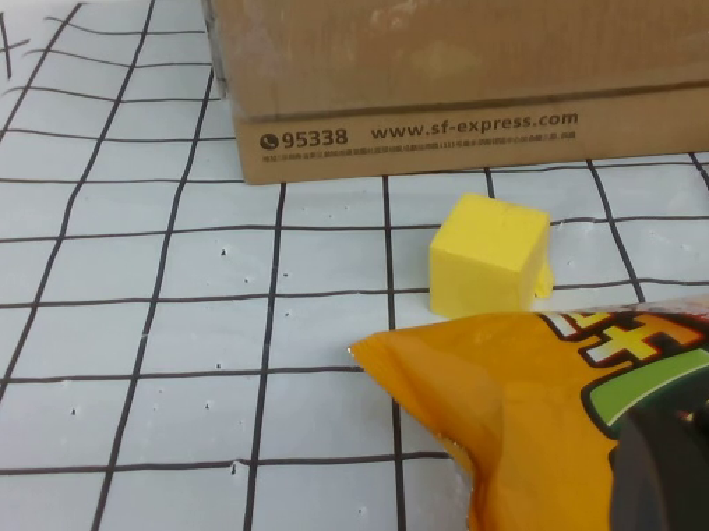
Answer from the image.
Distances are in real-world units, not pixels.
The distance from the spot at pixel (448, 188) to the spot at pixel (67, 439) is 198 mm.
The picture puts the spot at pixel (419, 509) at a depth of 269 mm.
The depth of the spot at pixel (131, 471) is 285 mm.
